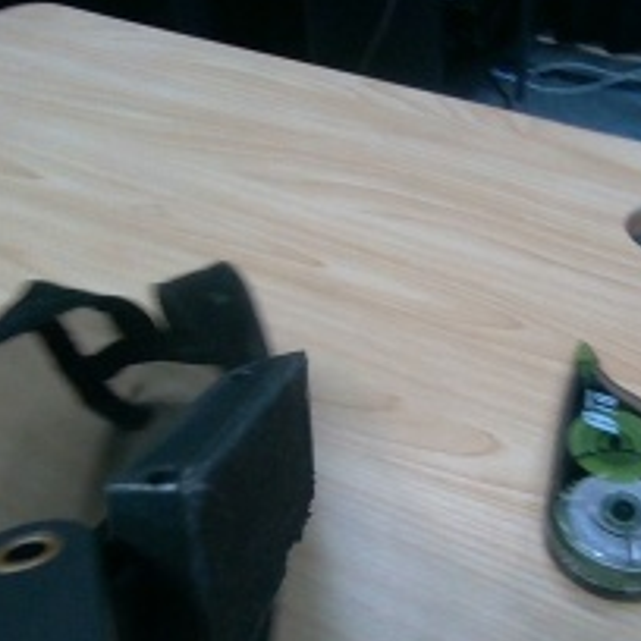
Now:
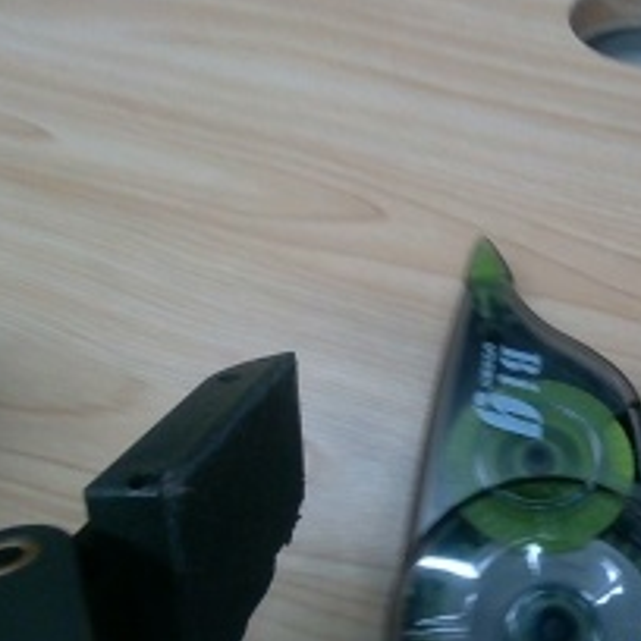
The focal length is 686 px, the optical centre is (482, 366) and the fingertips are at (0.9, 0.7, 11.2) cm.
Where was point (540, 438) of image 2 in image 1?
[616, 433]
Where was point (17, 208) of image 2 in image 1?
[313, 303]
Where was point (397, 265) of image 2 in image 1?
[531, 353]
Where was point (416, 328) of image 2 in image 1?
[543, 385]
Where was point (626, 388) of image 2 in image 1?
out of view
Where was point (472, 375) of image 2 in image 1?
[581, 403]
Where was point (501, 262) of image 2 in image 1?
[592, 353]
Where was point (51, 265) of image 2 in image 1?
[337, 335]
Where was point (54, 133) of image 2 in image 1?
[327, 264]
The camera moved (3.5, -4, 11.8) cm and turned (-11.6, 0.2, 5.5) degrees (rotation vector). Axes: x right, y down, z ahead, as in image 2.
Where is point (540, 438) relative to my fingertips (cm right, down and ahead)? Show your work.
Match in image 1: (616, 433)
Lens distortion: small
Corrected for the turn = (616, 433) rotated by (11.6, -0.2, -5.5) degrees = (613, 281)
Parallax in y = 281 − 438 = -157 px
Pixels from centre = 281 − 366 = -85 px
Depth = (focal length × move down − pixels from centre × move ahead) ÷ parallax = (686 × (-4) − (-85) × 11.8) ÷ (-157) = (-2744 − (-1003)) ÷ (-157) = -1741 ÷ (-157) = 11.1 cm
Right of the camera = (x − centre x) × depth ÷ focal length = (540 − 482) × 11.1 ÷ 686 = 0.9 cm
Down from the camera = (y − centre y) × depth ÷ focal length = (438 − 366) × 11.1 ÷ 686 = 1.2 cm
Offset = (right, down, depth) − fingertips = (0.9, 1.2, 11.1) − (0.9, 0.7, 11.2) = (0.0, 0.5, -0.1) cm
Between the fingers? yes
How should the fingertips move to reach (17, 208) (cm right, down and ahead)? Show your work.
Match in image 1: (313, 303)
Lens distortion: small
Corrected for the turn = (313, 303) rotated by (11.6, -0.2, -5.5) degrees = (292, 176)
Parallax in x = 292 − 17 = 275 px
Pixels from centre = 292 − 482 = -190 px
Depth = (focal length × move right − pixels from centre × move ahead) ÷ parallax = (686 × 3.5 − (-190) × 11.8) ÷ 275 = (2401 − (-2242)) ÷ 275 = 4643 ÷ 275 = 16.9 cm
Right of the camera = (x − centre x) × depth ÷ focal length = (17 − 482) × 16.9 ÷ 686 = -11.5 cm
Down from the camera = (y − centre y) × depth ÷ focal length = (208 − 366) × 16.9 ÷ 686 = -3.9 cm
Offset = (right, down, depth) − fingertips = (-11.5, -3.9, 16.9) − (0.9, 0.7, 11.2) = (-12.4, -4.6, 5.7) cm
Between the fingers? no
